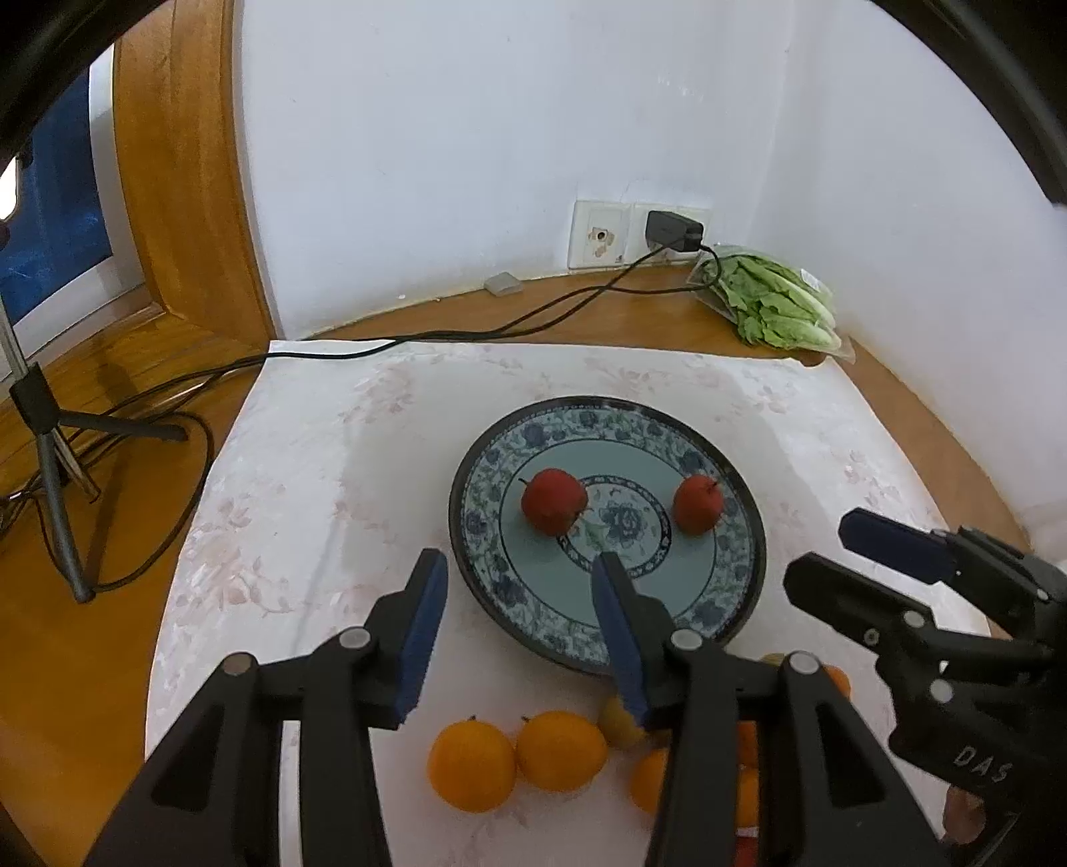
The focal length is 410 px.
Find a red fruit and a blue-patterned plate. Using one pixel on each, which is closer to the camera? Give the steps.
Red fruit: at (553, 498), depth ≈ 19.4 cm
Blue-patterned plate: at (631, 455), depth ≈ 25.0 cm
Compare the depths: 19.4 < 25.0
Closer to the camera: red fruit
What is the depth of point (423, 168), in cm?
29.0
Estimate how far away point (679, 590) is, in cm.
19.1
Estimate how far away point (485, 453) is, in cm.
22.8
